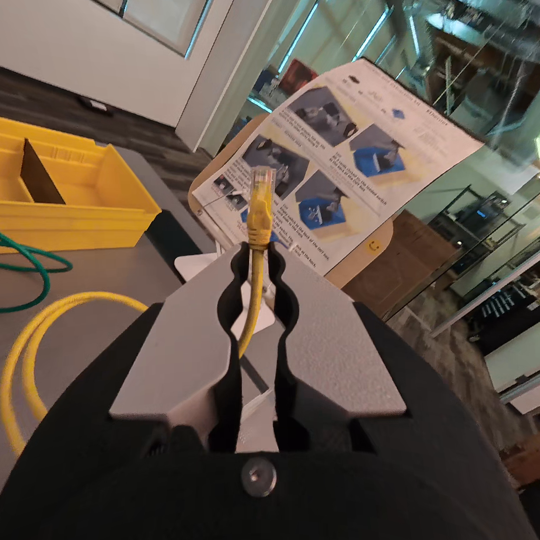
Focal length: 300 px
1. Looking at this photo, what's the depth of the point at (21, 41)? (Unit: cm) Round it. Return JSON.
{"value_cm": 213}
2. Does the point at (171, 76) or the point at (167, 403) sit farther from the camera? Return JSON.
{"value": "point at (171, 76)"}
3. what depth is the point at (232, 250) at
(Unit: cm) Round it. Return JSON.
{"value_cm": 13}
